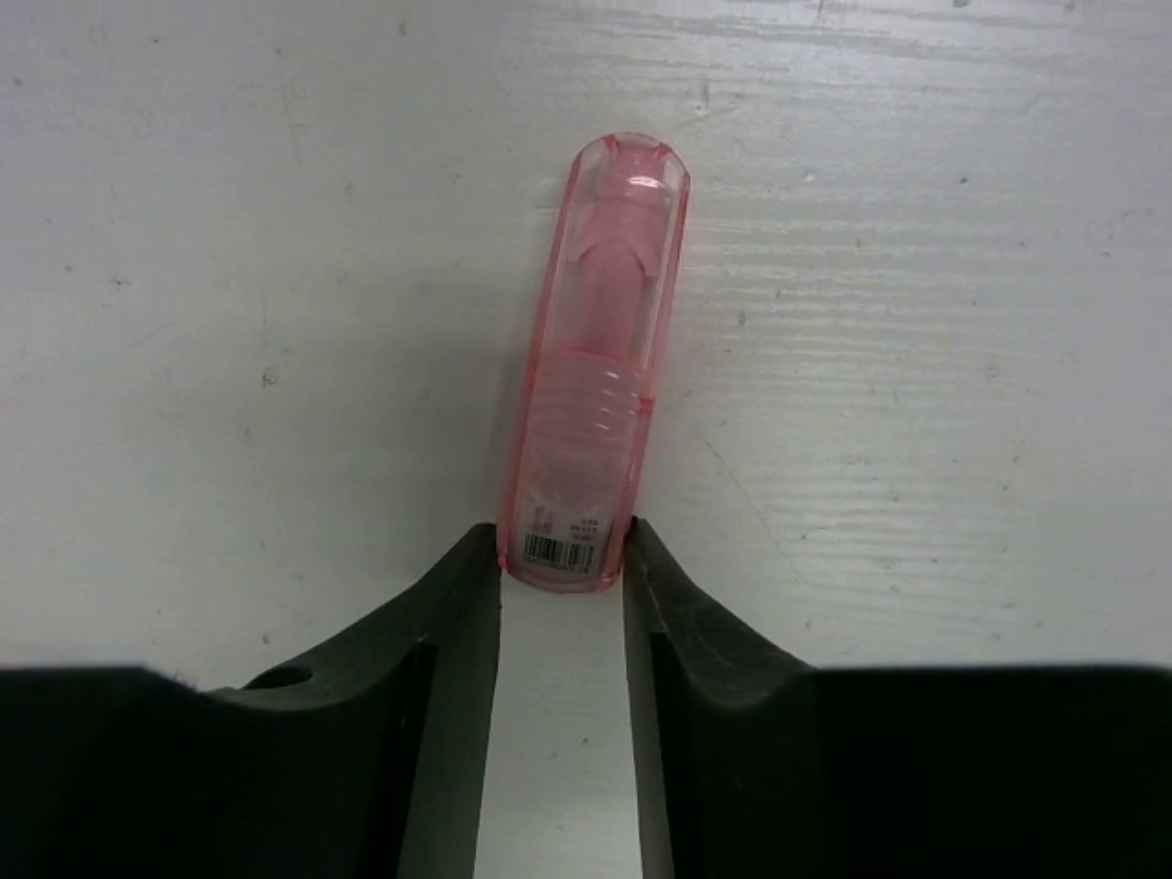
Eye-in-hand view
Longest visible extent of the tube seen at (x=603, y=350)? 9 cm
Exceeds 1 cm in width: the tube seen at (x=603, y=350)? yes
